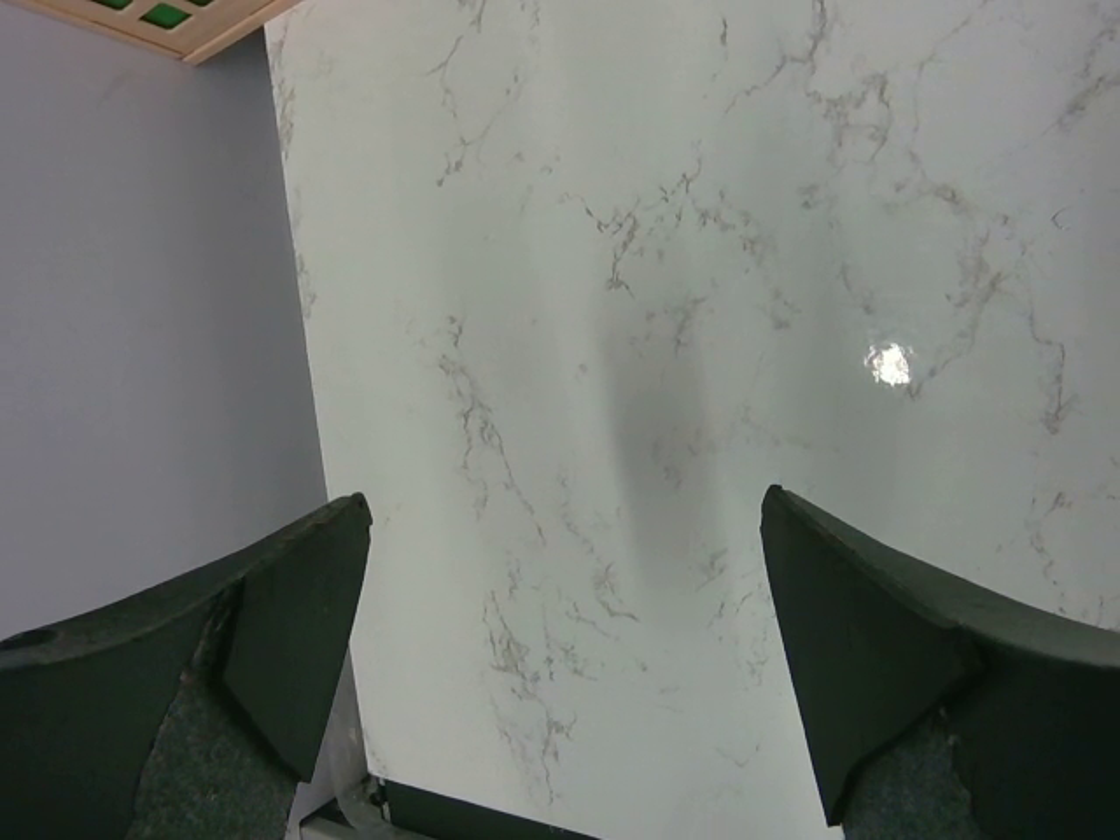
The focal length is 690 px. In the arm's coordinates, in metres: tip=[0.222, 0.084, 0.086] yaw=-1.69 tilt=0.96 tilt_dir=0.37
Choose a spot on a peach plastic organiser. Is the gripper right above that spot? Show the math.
Peach plastic organiser: at (188, 30)
Where the gripper would land: (702, 468)
Error right in the image ≈ -0.238 m
Error up in the image ≈ 0.187 m
Image right, in the arm's axes = (cos(yaw), sin(yaw)) = (cos(-1.69), sin(-1.69)) = (-0.119, -0.993)
Image up, in the arm's axes = (-sin(yaw), cos(yaw)) = (0.993, -0.119)
Move = error right · image right + error up · image up = -0.238 · (-0.119, -0.993) + 0.187 · (0.993, -0.119) = (0.214, 0.214) m
New position = tip + move = (0.222, 0.084) + (0.214, 0.214) = (0.436, 0.298) m
Length of the move = √(0.214² + 0.214²) = 0.303 m
Lined up (within 0.02 m)? 0.303 ≥ 0.02, so no
